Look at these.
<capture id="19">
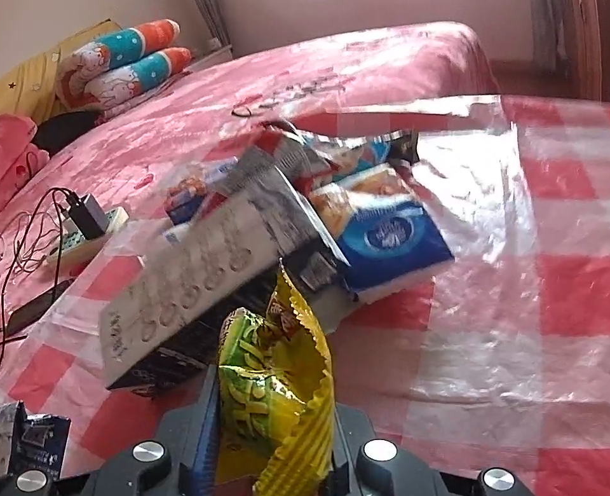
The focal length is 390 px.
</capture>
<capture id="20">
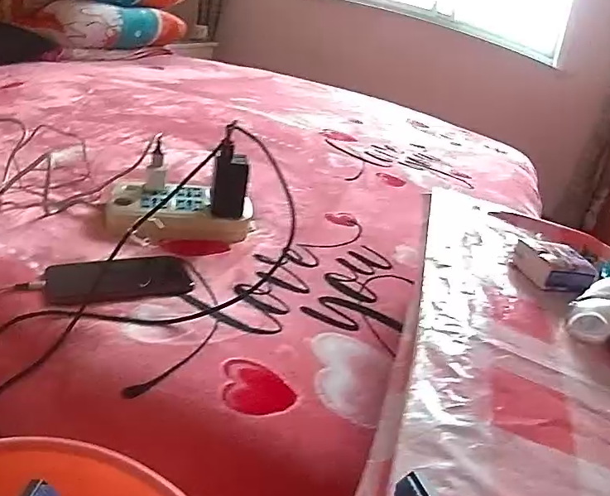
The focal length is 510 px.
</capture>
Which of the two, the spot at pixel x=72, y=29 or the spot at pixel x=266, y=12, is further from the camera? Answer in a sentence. Comparing the spot at pixel x=72, y=29 with the spot at pixel x=266, y=12, the object at greater depth is the spot at pixel x=266, y=12.
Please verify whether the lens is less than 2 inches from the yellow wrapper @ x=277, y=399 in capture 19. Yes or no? No
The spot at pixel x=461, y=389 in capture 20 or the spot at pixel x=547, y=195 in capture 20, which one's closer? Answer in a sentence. Of the spot at pixel x=547, y=195 in capture 20 and the spot at pixel x=461, y=389 in capture 20, the camera is closer to the spot at pixel x=461, y=389 in capture 20.
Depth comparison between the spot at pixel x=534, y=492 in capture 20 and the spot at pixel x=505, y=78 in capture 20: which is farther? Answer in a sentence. Between the spot at pixel x=534, y=492 in capture 20 and the spot at pixel x=505, y=78 in capture 20, the more distant from the lens is the spot at pixel x=505, y=78 in capture 20.
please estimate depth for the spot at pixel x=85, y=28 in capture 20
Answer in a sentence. The distance between the lens and the spot at pixel x=85, y=28 in capture 20 is 64.8 inches.
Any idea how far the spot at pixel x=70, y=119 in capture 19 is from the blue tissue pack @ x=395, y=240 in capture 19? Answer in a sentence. distance from the spot at pixel x=70, y=119 in capture 19 to the blue tissue pack @ x=395, y=240 in capture 19 is roughly 80.4 inches
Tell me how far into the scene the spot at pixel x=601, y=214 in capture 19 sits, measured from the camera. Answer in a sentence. The camera sees the spot at pixel x=601, y=214 in capture 19 at a depth of 7.8 inches.
